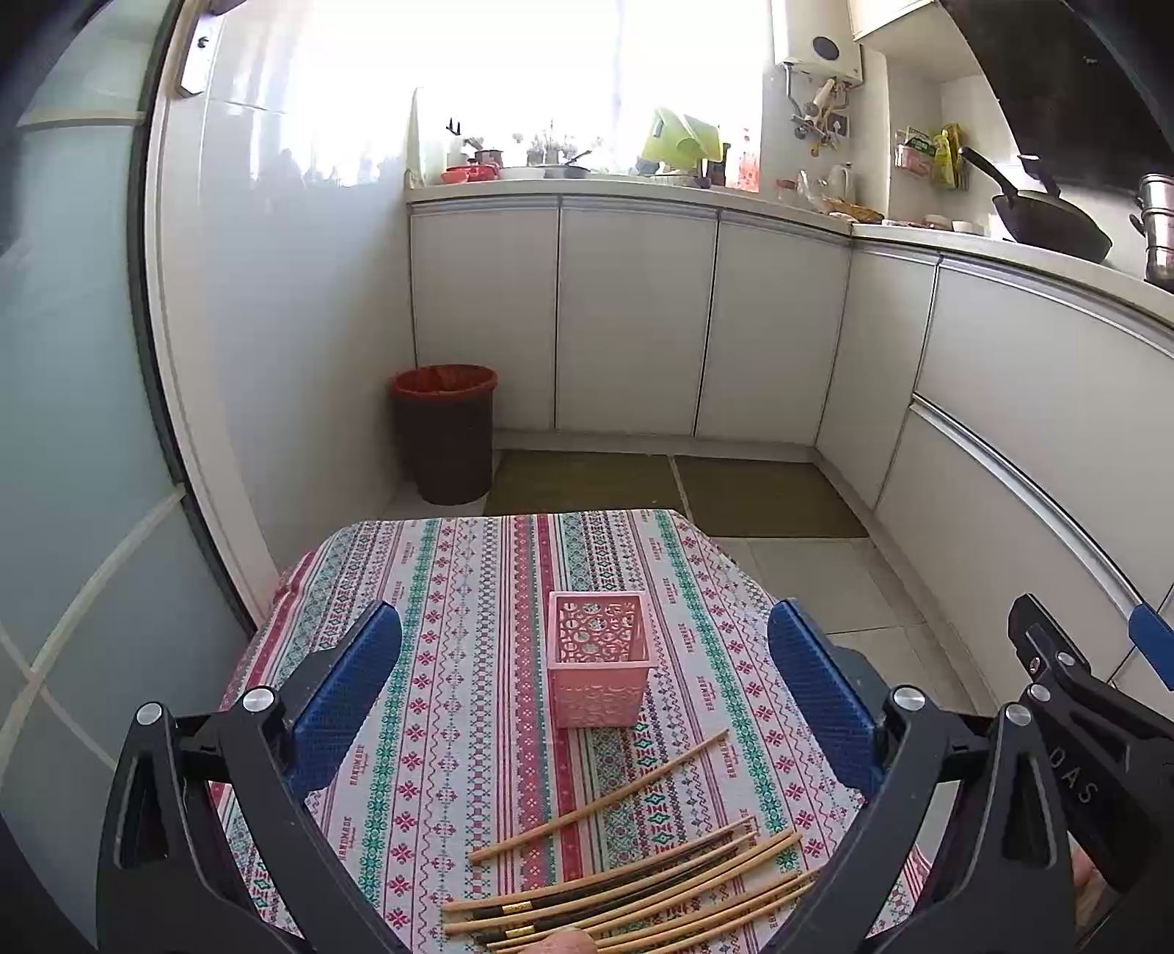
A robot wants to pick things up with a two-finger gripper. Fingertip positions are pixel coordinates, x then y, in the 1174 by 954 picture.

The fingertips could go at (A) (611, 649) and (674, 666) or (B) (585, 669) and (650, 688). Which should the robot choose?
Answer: A

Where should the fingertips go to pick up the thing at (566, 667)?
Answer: [[541, 669], [657, 671]]

